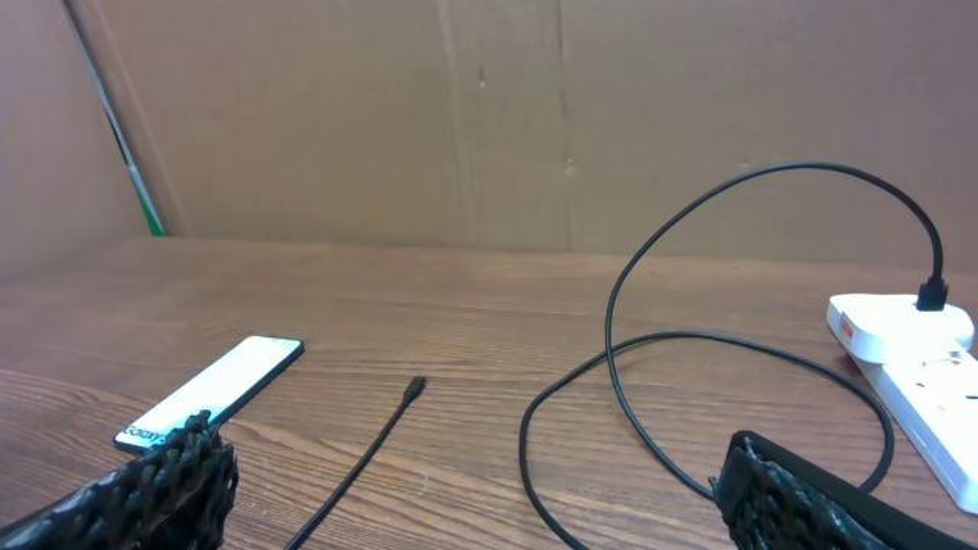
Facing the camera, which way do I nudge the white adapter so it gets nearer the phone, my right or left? Right.
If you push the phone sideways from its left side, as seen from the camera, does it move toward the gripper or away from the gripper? Toward the gripper.
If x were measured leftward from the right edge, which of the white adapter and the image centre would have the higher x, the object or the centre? The centre.
